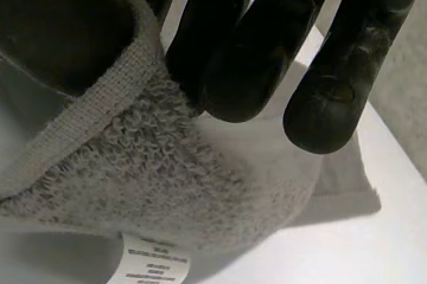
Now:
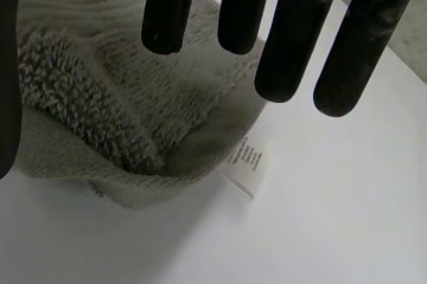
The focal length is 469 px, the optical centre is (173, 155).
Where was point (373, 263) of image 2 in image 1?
out of view
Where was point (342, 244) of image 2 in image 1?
out of view
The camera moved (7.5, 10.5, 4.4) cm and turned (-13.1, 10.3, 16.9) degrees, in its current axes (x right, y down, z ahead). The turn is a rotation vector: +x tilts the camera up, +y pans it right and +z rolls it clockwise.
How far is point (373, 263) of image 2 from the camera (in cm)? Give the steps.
Match in image 1: out of view, so can't triangulate
Estimated depth ≈ 23.6 cm
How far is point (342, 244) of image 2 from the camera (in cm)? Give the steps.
Match in image 1: out of view, so can't triangulate
Estimated depth ≈ 22.8 cm
